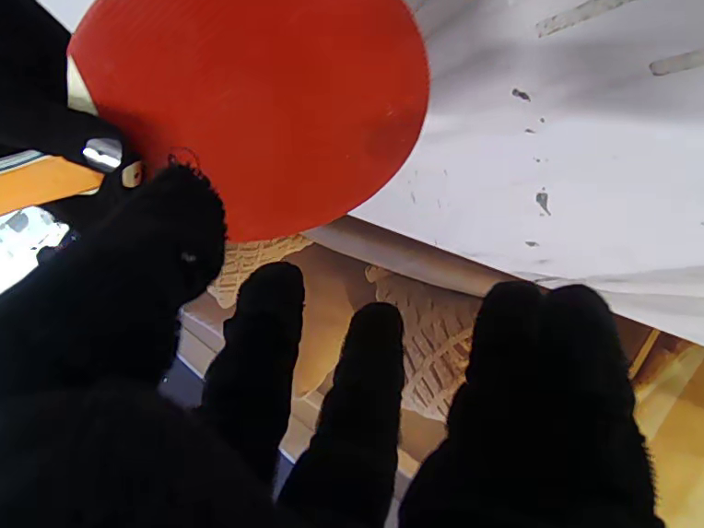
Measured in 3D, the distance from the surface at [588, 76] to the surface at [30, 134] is 0.284 m.
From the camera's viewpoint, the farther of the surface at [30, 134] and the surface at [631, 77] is the surface at [631, 77].
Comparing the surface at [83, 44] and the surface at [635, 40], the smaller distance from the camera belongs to the surface at [83, 44].
